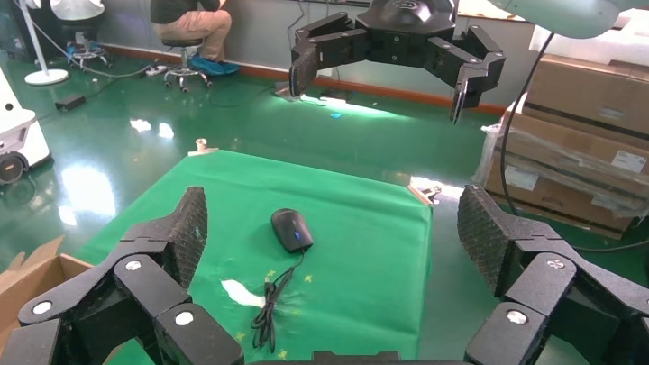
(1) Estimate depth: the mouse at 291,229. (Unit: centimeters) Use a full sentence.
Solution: Relative to the camera, the mouse at 291,229 sits at a depth of 70.9 centimeters.
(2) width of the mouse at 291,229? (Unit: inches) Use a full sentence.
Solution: Measured across, the mouse at 291,229 comes to 2.3 inches.
